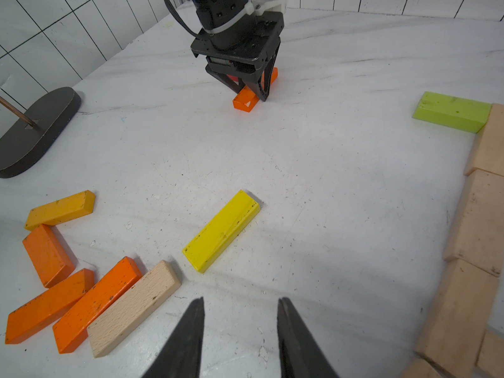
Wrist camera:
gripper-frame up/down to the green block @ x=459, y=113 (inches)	up by 2
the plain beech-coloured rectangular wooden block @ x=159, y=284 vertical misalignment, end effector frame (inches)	down by 3
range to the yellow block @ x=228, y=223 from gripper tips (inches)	5
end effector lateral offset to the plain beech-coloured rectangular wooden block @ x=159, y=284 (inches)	left by 3
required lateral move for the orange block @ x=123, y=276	left
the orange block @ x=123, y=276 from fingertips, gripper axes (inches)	left by 5, down by 3 and forward by 4
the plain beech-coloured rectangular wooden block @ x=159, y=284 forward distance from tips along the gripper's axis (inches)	3
